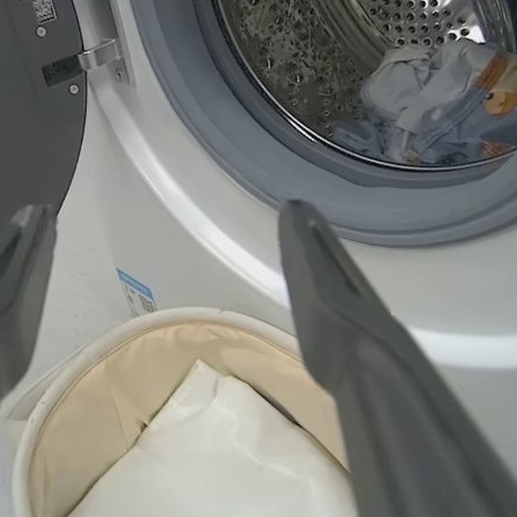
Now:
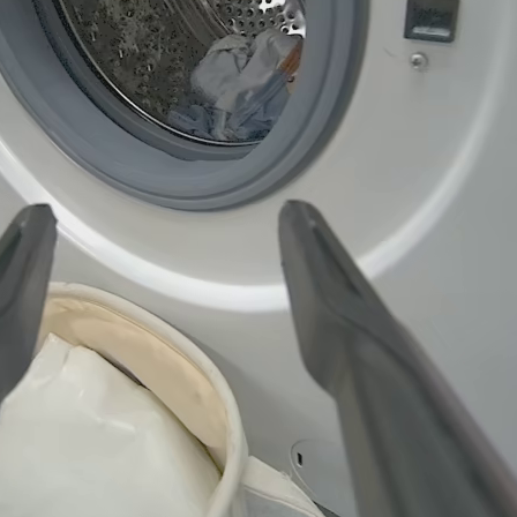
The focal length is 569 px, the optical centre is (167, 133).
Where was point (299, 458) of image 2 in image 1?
out of view
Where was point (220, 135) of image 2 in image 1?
[399, 157]
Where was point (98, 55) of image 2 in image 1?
[256, 68]
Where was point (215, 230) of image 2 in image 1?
[407, 268]
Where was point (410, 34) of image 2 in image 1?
out of view
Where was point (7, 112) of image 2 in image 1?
[164, 128]
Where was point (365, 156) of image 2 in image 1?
out of view
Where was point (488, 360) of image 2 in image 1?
out of view
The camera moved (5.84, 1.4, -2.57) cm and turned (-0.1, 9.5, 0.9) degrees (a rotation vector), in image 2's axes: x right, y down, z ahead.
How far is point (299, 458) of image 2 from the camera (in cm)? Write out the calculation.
Match in image 1: out of view, so can't triangulate
Estimated depth ≈ 45.1 cm
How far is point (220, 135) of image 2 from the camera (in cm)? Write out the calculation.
Match in image 1: (399, 157)
Lens distortion: small
With the camera's turn undone = (399, 157) rotated by (0.1, -9.5, -0.9) degrees = (295, 152)
Shift in x = 295 − 220 = 75 px
Pixels from centre = 295 − 167 = 128 px
Depth = (focal length × move right − pixels from centre × move ahead) ÷ shift = (569 × 5.84 − 128 × (-2.57)) ÷ 75 = (3322.96 − (-328.96)) ÷ 75 = 3651.92 ÷ 75 = 48.7 cm
